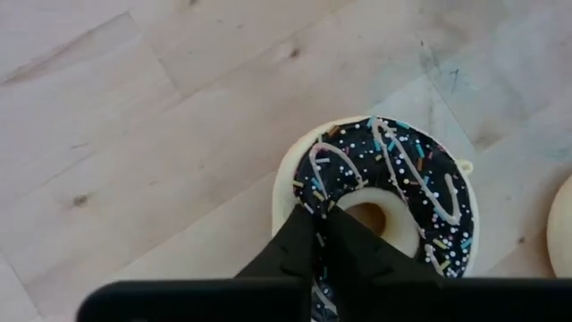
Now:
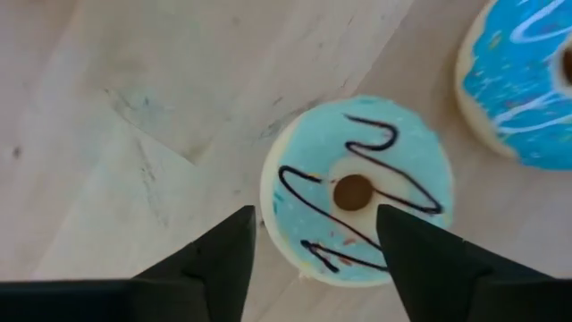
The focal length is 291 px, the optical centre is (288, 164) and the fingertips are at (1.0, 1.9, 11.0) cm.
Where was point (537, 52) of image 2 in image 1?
out of view
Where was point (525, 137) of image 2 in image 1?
out of view
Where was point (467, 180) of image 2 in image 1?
out of view
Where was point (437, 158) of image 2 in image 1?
out of view
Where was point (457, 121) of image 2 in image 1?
out of view
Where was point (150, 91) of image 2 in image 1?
[464, 64]
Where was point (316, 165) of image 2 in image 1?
out of view
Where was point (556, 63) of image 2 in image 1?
out of view
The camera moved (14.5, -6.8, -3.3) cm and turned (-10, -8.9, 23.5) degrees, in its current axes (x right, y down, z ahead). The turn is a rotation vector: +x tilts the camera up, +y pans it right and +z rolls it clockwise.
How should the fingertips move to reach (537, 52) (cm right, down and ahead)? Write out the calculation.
Match in image 1: out of view, so can't triangulate
Depth by eye ≈ 10.6 cm
Right of the camera ≈ 9.2 cm
Down from the camera ≈ -4.2 cm
From the fingertips = (right, down, depth) − fingertips = (9.2, -4.2, 10.6) − (1.0, 1.9, 11.0) = (8.2, -6.1, -0.4) cm
Between the fingers? no
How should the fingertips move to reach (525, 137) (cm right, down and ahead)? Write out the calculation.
Match in image 1: out of view, so can't triangulate
Depth by eye ≈ 11.2 cm
Right of the camera ≈ 9.3 cm
Down from the camera ≈ -1.1 cm
From the fingertips = (right, down, depth) − fingertips = (9.3, -1.1, 11.2) − (1.0, 1.9, 11.0) = (8.3, -3.0, 0.2) cm
Between the fingers? no
